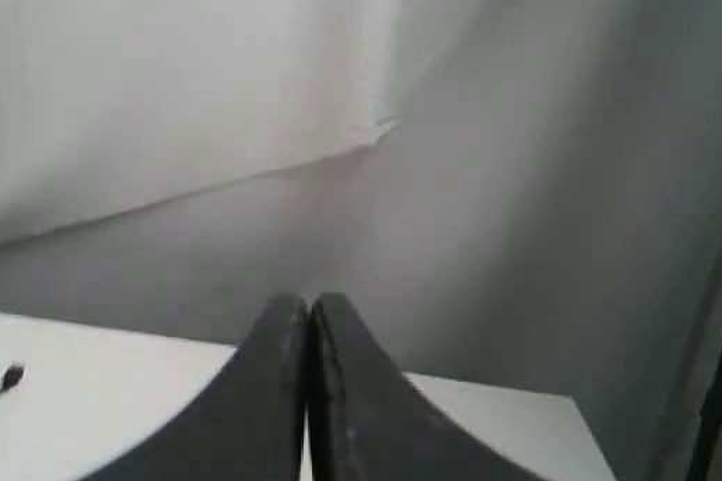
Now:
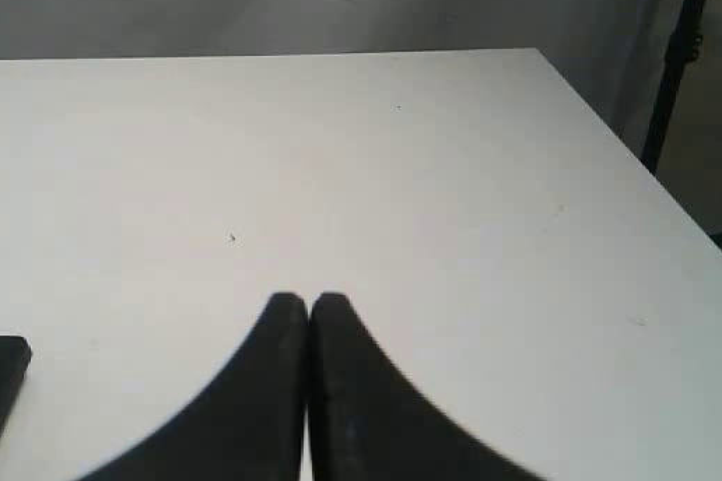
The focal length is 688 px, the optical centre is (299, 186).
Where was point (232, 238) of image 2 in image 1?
out of view
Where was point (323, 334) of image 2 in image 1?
on the gripper
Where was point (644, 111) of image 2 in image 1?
[684, 455]
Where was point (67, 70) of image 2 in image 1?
[155, 348]
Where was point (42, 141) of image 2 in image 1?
[125, 427]
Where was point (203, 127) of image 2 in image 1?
hidden
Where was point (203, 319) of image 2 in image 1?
out of view
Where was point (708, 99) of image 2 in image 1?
out of view
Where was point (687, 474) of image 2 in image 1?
out of view
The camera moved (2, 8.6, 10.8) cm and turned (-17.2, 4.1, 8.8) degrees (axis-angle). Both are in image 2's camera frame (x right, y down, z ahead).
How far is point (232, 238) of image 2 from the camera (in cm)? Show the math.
Match in image 1: out of view, so can't triangulate
Depth: about 44.1 cm
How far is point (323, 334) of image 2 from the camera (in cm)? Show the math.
Match in image 1: it moves with the camera, so can't triangulate
Depth: about 9.7 cm
